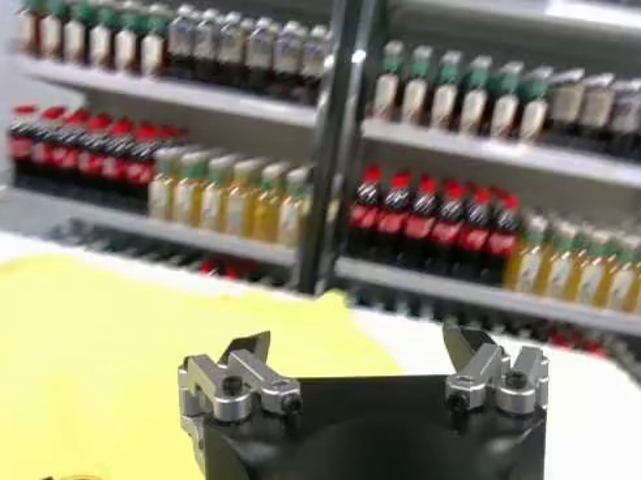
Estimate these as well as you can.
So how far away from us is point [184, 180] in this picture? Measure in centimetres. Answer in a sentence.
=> By my estimate, point [184, 180] is 75.8cm from the camera.
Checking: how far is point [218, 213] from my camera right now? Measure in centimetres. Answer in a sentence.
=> Point [218, 213] appears at a camera distance of 74.4cm.
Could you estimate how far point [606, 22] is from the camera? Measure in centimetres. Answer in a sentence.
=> The distance between the lens and point [606, 22] is 63.1cm.
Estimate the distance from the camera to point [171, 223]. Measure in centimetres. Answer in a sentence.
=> Relative to the camera, point [171, 223] sits at a depth of 75.7cm.
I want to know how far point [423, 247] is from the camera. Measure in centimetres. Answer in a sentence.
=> The distance between the camera and point [423, 247] comes out to 71.1cm.
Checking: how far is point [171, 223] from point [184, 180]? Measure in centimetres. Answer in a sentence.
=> distance from point [171, 223] to point [184, 180] is roughly 7.7cm
